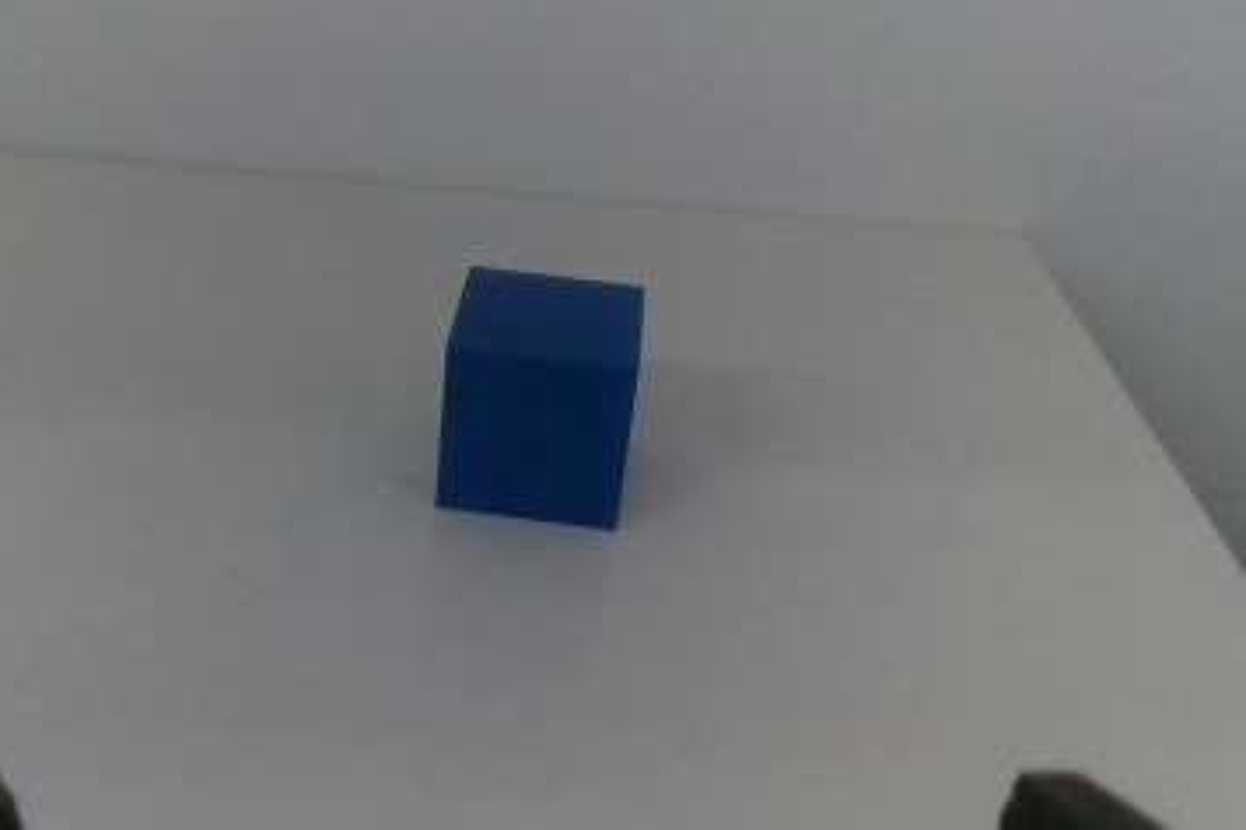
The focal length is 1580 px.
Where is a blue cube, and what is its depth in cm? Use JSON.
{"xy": [544, 397], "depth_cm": 42.1}
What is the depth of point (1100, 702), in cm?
38.4
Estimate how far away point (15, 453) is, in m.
0.450
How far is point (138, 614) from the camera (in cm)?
39.1
